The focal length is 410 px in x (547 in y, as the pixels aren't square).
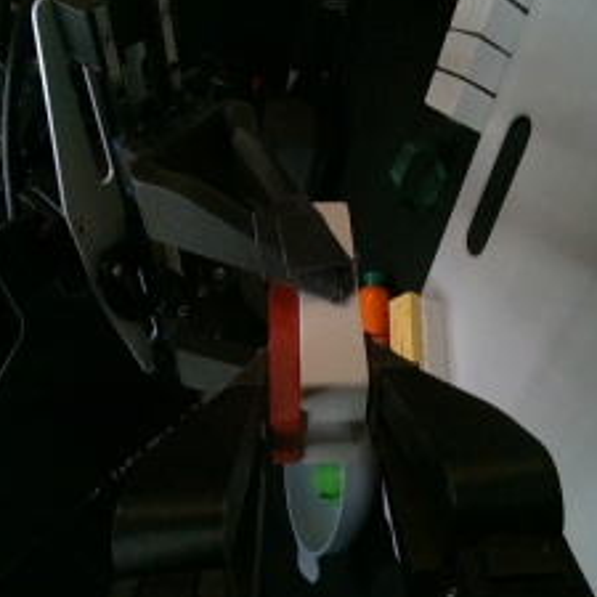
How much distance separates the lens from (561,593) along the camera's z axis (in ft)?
0.212

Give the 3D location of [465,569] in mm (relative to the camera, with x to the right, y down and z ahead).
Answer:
(30, 36, 72)

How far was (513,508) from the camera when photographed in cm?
7.0

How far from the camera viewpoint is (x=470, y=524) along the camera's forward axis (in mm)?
71

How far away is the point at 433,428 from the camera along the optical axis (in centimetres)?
8.6

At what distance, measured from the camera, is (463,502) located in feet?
0.235

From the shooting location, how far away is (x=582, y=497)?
249mm

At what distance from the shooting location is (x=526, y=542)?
0.231 ft

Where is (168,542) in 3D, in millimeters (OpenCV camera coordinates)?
(-22, 31, 70)

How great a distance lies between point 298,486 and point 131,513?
1.422 feet

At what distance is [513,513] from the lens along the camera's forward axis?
7.0cm

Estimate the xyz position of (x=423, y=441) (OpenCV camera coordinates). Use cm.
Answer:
(2.7, 2.3, 8.8)

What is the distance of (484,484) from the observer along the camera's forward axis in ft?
0.234

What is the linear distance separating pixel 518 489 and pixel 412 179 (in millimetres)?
371
